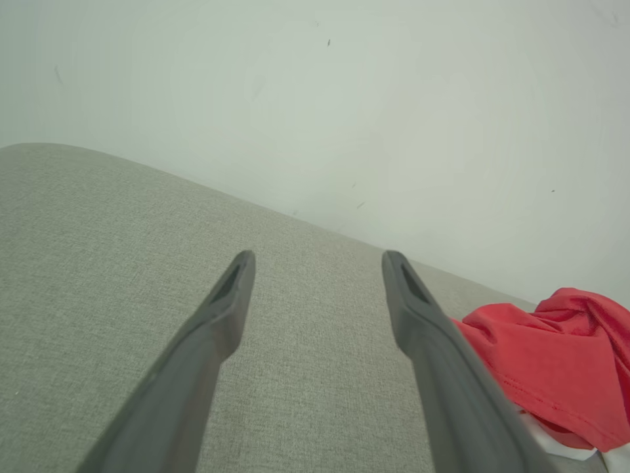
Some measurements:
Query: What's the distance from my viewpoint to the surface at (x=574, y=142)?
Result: Looks like 628 millimeters.
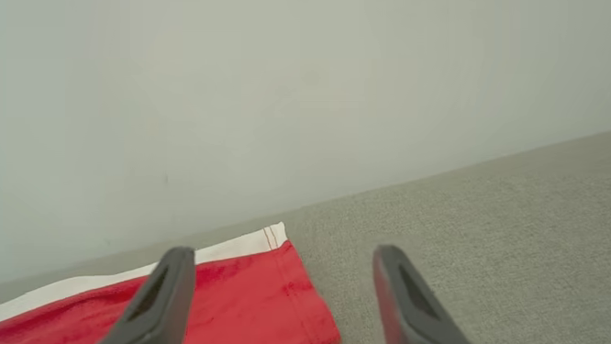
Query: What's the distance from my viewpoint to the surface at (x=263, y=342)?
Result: Looks like 245 millimeters.
